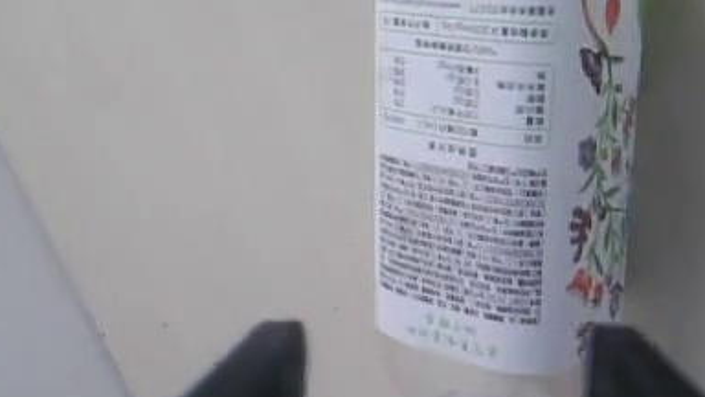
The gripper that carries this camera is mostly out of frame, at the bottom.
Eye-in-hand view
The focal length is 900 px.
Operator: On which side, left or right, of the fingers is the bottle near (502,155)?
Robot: right
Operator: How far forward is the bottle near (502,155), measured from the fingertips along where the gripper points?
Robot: around 9.7cm
